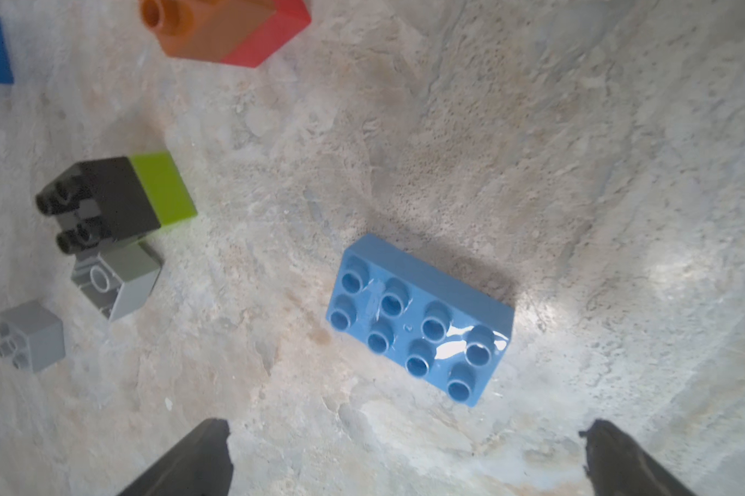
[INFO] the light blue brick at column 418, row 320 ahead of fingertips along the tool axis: 4 centimetres
